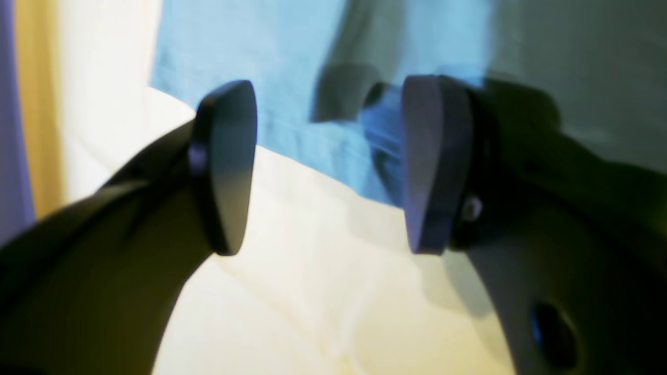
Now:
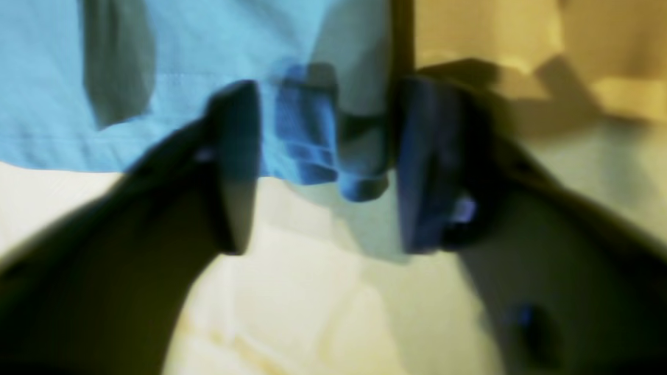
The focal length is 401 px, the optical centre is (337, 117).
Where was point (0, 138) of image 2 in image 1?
[194, 84]
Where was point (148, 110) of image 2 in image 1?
[354, 119]
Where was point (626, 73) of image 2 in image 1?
out of view
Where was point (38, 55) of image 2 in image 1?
[265, 30]
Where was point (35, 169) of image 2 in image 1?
hidden
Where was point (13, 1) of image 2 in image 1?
out of view
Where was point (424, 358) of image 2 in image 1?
out of view
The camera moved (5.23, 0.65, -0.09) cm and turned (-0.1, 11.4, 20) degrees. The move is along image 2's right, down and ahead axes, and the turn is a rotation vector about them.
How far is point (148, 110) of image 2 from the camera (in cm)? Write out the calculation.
In image 1: (354, 119)
Lens distortion: small
With the camera's turn undone = (354, 119) rotated by (0.1, -11.4, -20) degrees = (275, 126)
Disparity in x = 275 - 148 = 127 px
Pixels from centre = 275 - 337 = -62 px
Depth = (focal length · move right - pixels from centre · move ahead) / disparity = (401 · 5.23 - (-62) · (-0.09)) / 127 = (2097.23 - 5.58) / 127 = 2091.65 / 127 = 16.5 cm
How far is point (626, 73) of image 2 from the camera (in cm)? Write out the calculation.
In image 1: out of view, so can't triangulate
Depth ≈ 9.9 cm
